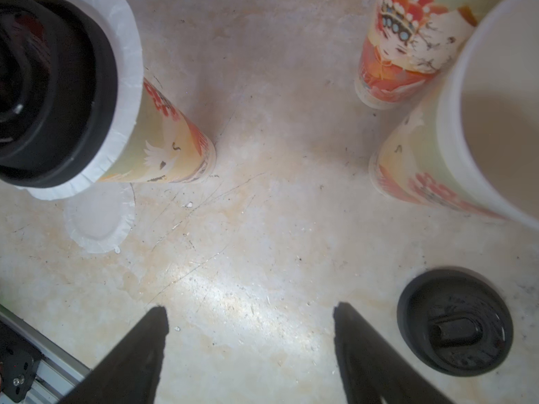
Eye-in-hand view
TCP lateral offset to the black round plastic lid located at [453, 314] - 0.185 metres to the right.
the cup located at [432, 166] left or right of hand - Right.
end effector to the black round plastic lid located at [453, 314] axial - 0.081 metres.
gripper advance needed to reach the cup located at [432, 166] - 0.043 metres.
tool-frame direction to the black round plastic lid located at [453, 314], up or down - Down.
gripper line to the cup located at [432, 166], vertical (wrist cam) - 0.049 metres up.
